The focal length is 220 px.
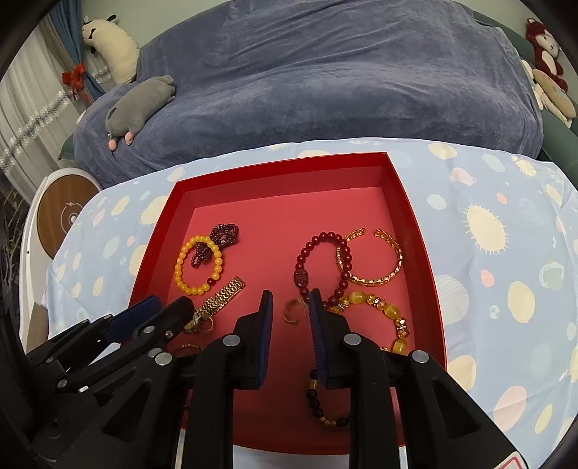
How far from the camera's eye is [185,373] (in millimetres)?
67

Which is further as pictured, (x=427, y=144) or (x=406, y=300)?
(x=427, y=144)

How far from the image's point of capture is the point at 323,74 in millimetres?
618

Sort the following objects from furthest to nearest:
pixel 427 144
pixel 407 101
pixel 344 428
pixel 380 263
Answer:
1. pixel 407 101
2. pixel 427 144
3. pixel 380 263
4. pixel 344 428

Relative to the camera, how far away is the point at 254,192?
252 mm

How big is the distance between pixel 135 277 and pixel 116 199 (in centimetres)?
26.1

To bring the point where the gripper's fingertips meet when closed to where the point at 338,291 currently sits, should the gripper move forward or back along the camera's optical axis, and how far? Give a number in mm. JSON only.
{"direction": "forward", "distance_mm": 42}

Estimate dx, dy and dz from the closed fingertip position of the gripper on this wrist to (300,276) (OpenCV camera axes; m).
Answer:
(0.007, -0.008, 0.063)

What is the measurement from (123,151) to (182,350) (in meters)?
1.019

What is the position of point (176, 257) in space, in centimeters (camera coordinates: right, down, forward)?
(-12.9, 1.6, 23.2)

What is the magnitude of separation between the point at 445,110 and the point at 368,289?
0.735 meters

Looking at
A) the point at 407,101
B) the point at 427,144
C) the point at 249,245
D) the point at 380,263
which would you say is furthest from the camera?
the point at 407,101

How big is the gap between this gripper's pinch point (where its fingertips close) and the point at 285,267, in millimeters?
77

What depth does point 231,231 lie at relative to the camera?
0.228 m

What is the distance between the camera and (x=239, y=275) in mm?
210

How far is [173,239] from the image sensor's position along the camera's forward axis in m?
0.229

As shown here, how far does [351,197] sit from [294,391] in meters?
0.196

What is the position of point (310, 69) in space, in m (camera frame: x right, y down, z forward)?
(0.078, -0.674, 0.674)

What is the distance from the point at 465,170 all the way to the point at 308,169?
0.225 metres

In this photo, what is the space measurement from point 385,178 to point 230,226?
17.1 cm

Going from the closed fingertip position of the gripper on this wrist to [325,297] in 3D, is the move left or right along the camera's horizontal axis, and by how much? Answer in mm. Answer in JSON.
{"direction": "right", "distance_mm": 28}

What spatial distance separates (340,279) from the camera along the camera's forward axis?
0.614 ft

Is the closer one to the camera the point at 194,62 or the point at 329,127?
the point at 329,127

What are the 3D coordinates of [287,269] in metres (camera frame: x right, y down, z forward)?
(-0.003, 0.024, 0.204)

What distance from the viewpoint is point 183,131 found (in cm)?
69.5

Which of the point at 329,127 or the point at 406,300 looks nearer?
the point at 406,300

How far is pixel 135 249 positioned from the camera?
0.878 ft
